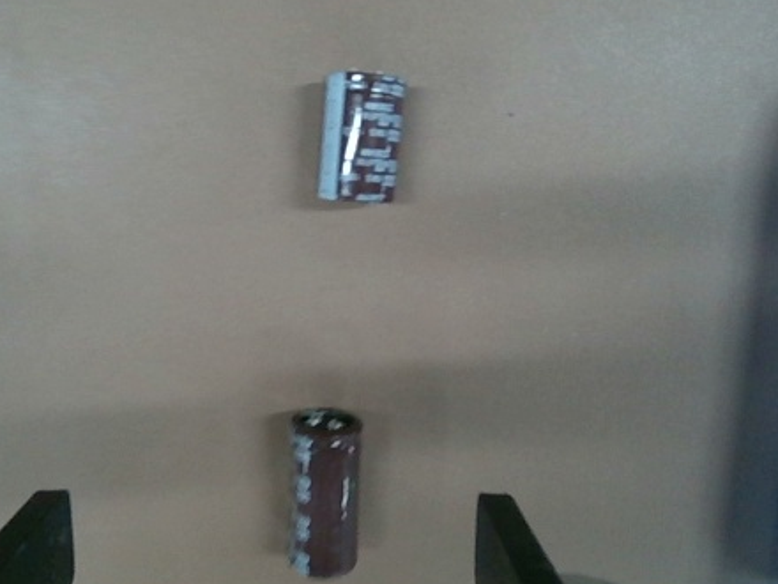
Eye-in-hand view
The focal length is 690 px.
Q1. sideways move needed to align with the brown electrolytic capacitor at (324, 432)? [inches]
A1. 0.5 in to the right

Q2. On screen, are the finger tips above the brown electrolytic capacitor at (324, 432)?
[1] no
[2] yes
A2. [1] no

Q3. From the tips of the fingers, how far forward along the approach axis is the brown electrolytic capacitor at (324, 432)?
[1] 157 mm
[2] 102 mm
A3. [2] 102 mm

